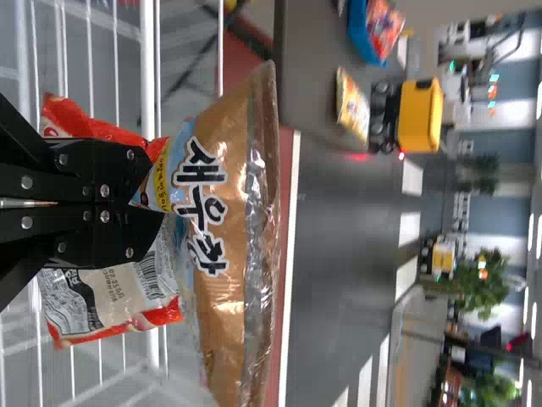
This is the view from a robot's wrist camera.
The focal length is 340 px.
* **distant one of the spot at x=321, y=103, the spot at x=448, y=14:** the spot at x=448, y=14
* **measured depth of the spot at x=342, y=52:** 116.2 centimeters
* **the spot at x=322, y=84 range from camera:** 105.2 centimeters
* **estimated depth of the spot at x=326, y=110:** 108.3 centimeters
